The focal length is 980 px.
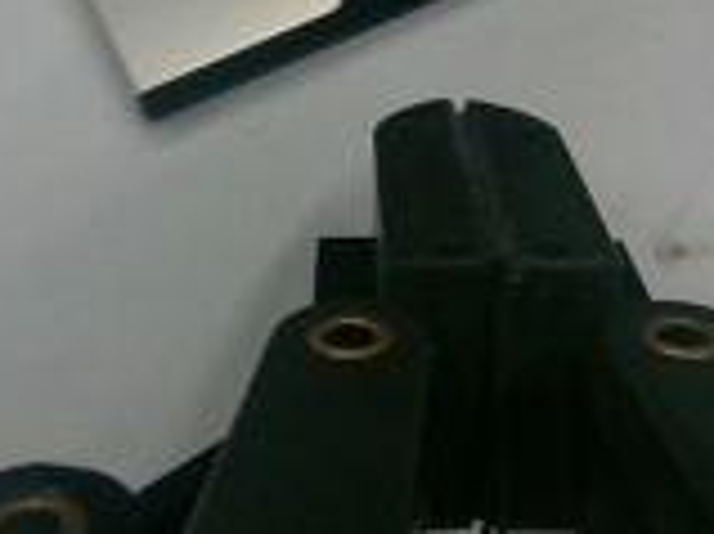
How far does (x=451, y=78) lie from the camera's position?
12.6 cm

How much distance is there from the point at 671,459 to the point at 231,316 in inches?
2.42

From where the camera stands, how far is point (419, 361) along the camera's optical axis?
71 mm

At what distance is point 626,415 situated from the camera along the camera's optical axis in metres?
0.069

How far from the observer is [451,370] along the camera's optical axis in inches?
3.16

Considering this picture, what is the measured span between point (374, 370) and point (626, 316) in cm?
2.1

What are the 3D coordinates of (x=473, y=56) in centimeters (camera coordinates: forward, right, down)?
(12.8, 1.6, -2.8)

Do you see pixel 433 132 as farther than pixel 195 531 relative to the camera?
Yes

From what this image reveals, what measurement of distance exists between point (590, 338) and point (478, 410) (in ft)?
0.037

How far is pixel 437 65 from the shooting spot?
0.418ft

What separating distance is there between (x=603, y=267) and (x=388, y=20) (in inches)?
2.57

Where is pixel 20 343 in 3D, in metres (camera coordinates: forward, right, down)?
(0.112, -0.038, 0.008)

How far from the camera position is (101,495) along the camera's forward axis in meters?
0.063

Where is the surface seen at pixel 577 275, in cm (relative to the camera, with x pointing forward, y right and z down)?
(7.7, 1.8, 0.1)

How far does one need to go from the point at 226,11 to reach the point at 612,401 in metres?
0.084

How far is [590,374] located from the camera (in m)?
0.075

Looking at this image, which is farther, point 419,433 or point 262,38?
point 262,38

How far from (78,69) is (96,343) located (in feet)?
0.129

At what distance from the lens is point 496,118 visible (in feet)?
0.331

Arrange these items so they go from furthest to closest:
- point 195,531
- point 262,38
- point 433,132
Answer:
point 262,38
point 433,132
point 195,531

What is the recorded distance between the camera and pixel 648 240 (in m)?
0.115

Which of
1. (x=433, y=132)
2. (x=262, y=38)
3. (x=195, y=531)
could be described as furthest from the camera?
(x=262, y=38)
